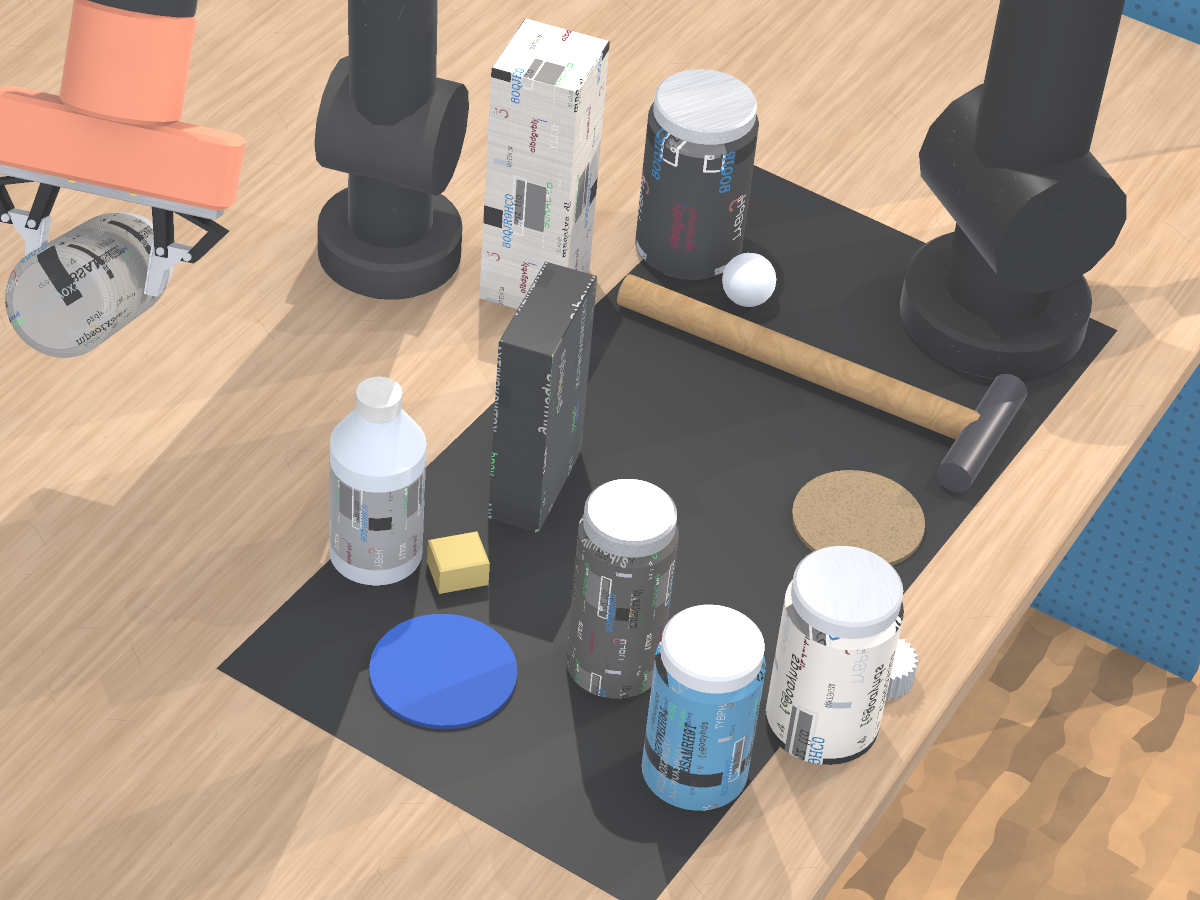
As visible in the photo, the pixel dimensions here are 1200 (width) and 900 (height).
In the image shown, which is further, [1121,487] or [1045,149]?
[1121,487]

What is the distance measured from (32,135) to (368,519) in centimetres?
43.6

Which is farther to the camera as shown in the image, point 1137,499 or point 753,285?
point 1137,499

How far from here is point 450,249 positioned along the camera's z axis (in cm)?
210.8

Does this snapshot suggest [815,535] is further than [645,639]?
Yes

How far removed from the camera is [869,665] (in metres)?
1.744

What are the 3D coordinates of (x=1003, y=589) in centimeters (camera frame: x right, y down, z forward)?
(28.0, 9.7, 193.9)

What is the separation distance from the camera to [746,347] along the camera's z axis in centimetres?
207.6

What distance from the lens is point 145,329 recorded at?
2.068m

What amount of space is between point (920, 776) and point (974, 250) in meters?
0.849

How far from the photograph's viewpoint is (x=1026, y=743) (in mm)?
2805

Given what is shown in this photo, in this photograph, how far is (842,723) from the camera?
1.779 metres

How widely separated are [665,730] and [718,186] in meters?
0.510

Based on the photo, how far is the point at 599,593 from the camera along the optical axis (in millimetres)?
1770

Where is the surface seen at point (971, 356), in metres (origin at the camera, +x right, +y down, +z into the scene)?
(0.277, -0.070, 2.079)

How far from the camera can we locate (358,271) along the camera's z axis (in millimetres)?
2092

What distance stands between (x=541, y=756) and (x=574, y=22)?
2.650 feet
